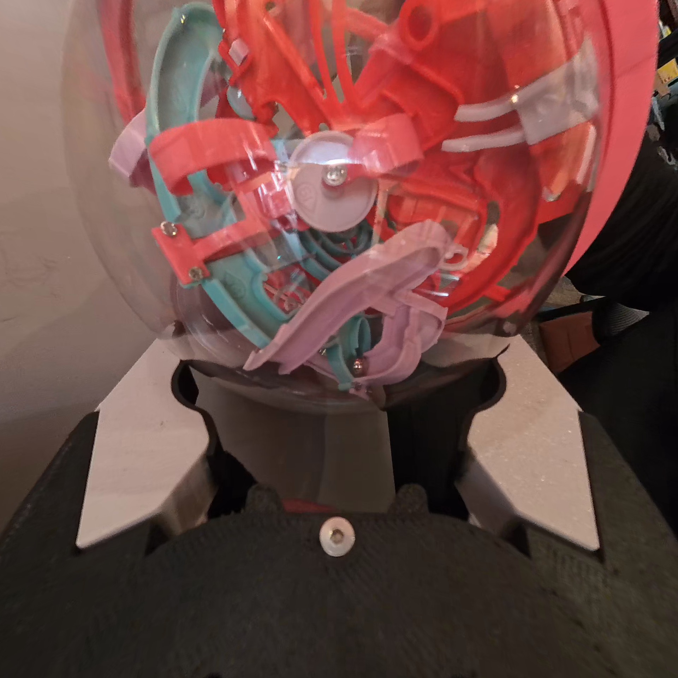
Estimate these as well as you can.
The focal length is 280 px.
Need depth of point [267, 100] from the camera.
about 0.059 meters
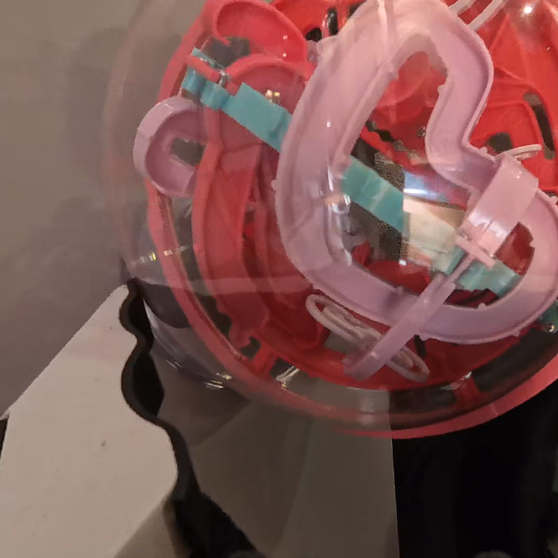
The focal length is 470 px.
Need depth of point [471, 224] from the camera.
about 0.096 meters
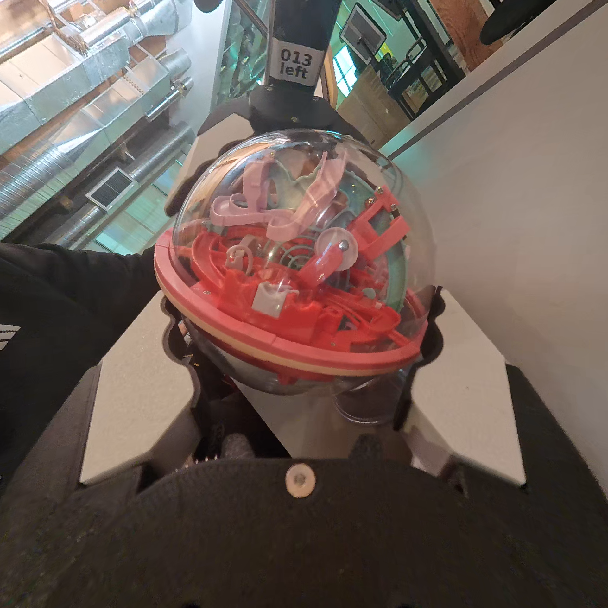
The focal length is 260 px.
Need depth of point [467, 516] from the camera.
about 0.045 meters
